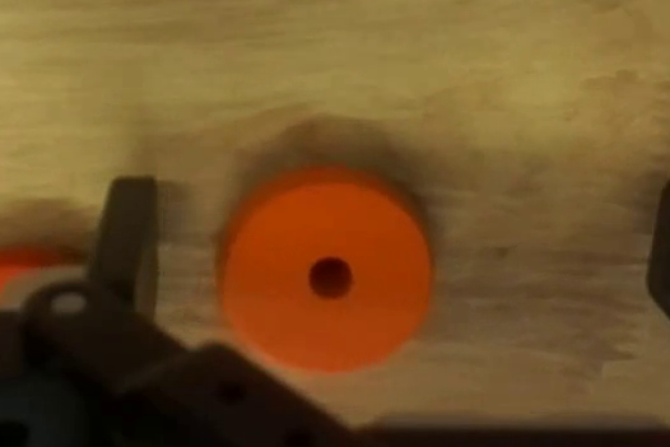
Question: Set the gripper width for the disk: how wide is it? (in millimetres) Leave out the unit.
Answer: 36

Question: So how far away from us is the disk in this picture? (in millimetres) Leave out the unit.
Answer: 158

